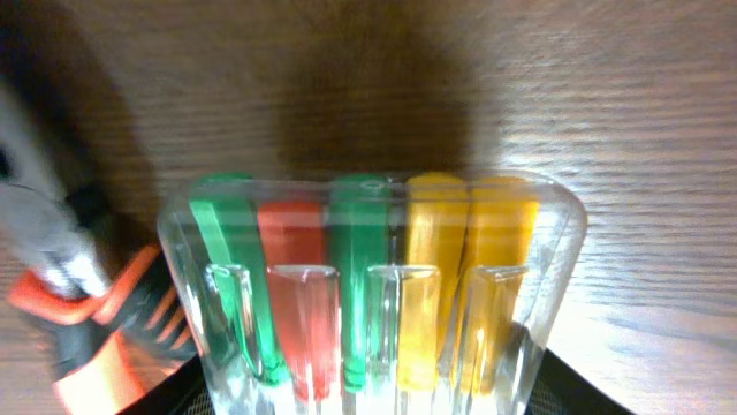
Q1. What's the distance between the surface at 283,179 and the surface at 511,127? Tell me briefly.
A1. Measured point to point, the surface at 283,179 and the surface at 511,127 are 52 millimetres apart.

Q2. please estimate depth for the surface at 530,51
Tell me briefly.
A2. The depth of the surface at 530,51 is 72 millimetres.

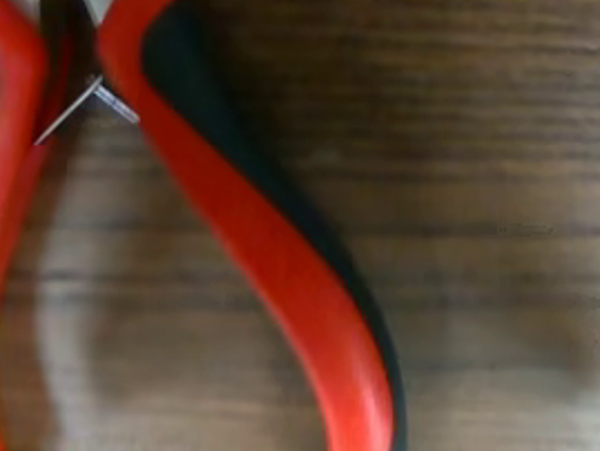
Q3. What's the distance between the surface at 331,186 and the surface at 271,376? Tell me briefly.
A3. Measured point to point, the surface at 331,186 and the surface at 271,376 are 31 millimetres apart.

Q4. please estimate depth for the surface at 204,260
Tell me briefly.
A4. The depth of the surface at 204,260 is 100 millimetres.

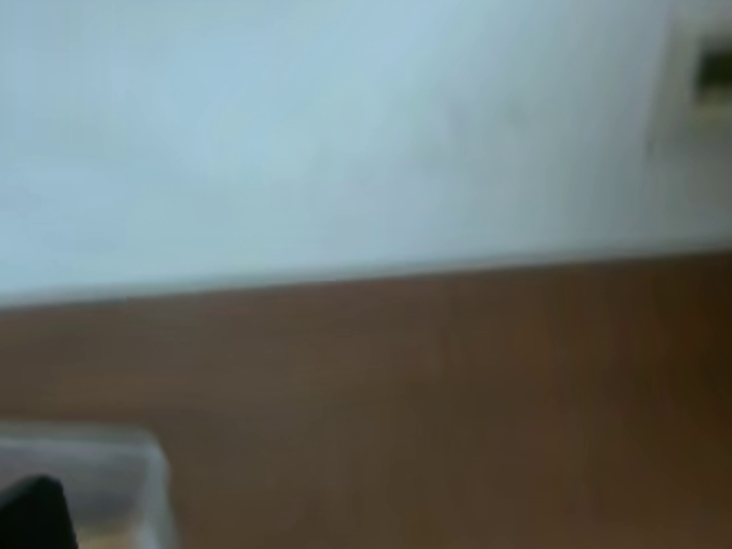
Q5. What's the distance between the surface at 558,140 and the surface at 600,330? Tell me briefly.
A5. Measured point to point, the surface at 558,140 and the surface at 600,330 are 188 millimetres apart.

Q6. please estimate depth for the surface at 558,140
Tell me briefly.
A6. The depth of the surface at 558,140 is 672 millimetres.

